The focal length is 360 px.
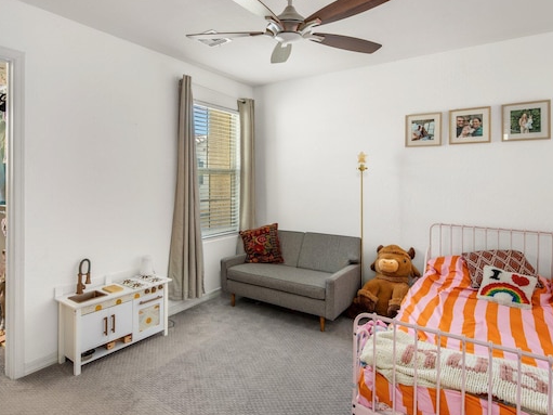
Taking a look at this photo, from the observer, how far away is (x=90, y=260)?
2861 mm

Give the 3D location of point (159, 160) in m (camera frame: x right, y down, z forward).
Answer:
(-1.15, -0.46, 3.46)

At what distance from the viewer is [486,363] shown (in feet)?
5.19

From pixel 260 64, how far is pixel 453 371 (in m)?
3.30

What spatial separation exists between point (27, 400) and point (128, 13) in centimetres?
272

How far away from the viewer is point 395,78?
385 cm

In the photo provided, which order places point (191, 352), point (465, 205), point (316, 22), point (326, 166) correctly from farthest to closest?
point (326, 166), point (465, 205), point (191, 352), point (316, 22)

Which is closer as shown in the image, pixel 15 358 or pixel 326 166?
pixel 15 358

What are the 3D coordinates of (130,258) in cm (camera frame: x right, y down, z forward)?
(-136, 47, 322)

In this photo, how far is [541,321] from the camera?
241cm

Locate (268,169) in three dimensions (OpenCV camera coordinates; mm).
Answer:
(-109, -493, 4713)

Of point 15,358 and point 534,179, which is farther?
point 534,179

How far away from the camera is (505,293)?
2825 millimetres

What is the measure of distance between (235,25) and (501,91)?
2436 mm

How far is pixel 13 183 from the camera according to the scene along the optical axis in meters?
2.37

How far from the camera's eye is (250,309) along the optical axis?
3.92 m

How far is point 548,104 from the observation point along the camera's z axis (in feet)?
10.5

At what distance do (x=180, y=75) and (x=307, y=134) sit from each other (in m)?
1.64

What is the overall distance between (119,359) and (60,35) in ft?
8.23

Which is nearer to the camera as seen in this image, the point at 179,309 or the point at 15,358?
the point at 15,358

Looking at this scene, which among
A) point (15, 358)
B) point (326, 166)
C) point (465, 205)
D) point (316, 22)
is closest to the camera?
point (316, 22)

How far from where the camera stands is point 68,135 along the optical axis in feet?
8.74

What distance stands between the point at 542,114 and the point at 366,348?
2.76 meters
